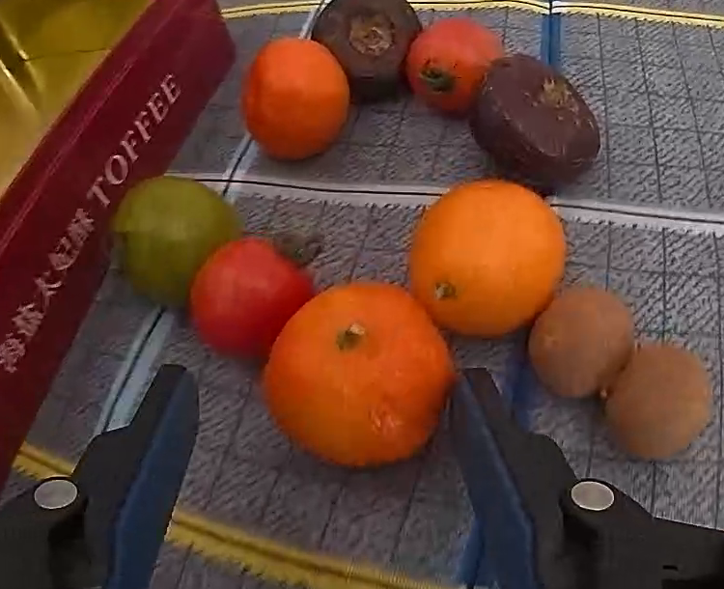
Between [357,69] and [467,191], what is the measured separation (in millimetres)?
84

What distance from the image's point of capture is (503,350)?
0.143 m

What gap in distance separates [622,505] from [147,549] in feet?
0.231

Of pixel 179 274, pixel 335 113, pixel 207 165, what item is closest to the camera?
pixel 179 274

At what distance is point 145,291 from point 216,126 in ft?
0.289

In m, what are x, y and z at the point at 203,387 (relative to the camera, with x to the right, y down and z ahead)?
(-0.042, 0.026, 0.155)

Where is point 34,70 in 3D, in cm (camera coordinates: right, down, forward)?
(-18.4, -12.3, 28.0)

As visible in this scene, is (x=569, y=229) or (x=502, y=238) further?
(x=569, y=229)

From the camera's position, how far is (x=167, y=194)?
0.153 meters

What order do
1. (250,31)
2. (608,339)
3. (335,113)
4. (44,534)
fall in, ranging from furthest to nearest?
(250,31), (335,113), (608,339), (44,534)

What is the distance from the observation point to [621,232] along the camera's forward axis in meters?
0.155

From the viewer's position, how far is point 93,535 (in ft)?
0.227

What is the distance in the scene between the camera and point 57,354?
167 mm

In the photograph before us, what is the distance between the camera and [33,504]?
71 mm

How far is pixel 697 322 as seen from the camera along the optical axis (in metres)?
0.136

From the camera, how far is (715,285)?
139mm

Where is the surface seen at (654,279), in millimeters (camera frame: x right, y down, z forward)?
(78, -2, 145)

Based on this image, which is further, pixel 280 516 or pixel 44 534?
pixel 280 516

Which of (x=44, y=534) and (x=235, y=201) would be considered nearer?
(x=44, y=534)

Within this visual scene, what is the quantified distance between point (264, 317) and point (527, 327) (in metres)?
0.064

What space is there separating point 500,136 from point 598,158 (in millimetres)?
39

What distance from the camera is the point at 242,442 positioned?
144 mm

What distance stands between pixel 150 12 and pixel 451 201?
133 mm
